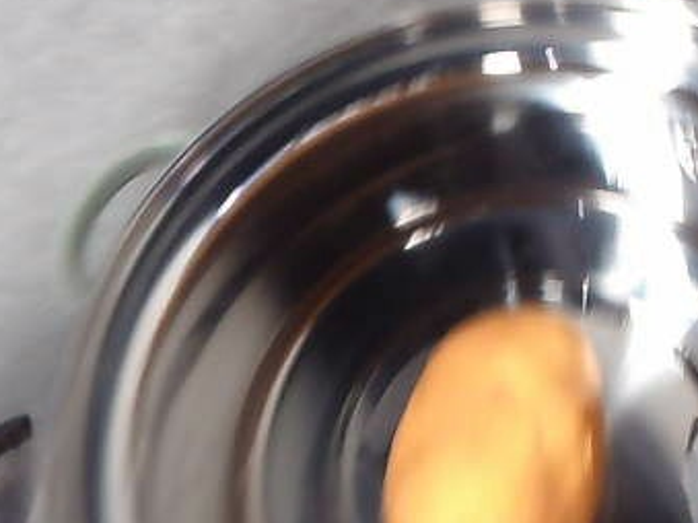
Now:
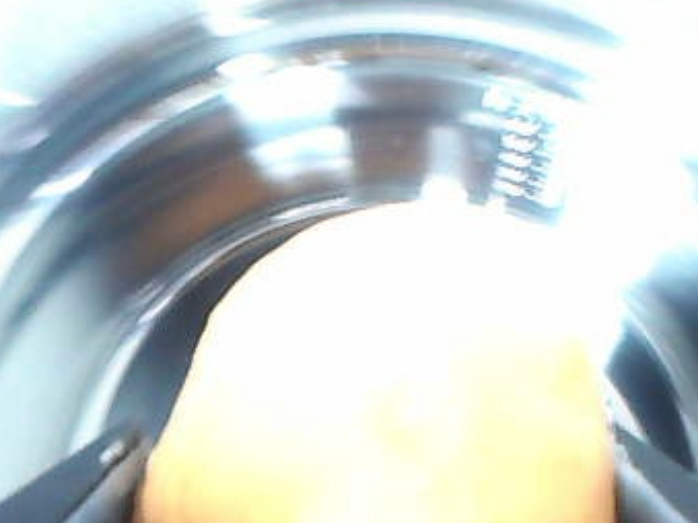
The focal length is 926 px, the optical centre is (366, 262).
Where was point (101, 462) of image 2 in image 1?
on the gripper
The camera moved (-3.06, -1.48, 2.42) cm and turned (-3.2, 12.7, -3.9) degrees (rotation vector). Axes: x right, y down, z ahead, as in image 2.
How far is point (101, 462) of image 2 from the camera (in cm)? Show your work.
Match in image 1: it moves with the camera, so can't triangulate
Depth ~ 11.5 cm
